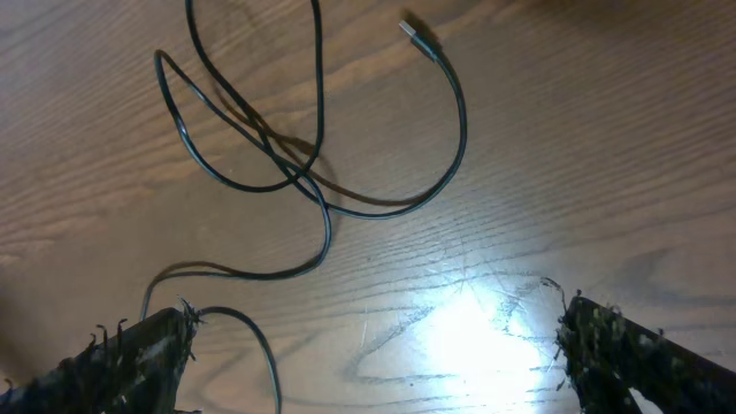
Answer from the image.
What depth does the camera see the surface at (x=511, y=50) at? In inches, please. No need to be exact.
10
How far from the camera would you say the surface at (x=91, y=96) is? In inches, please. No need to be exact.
15
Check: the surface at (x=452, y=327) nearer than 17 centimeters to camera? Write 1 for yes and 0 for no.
0
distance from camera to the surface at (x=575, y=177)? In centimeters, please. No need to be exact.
25
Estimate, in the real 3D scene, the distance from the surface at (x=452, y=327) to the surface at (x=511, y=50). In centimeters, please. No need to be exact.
21
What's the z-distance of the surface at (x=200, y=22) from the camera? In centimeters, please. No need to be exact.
32
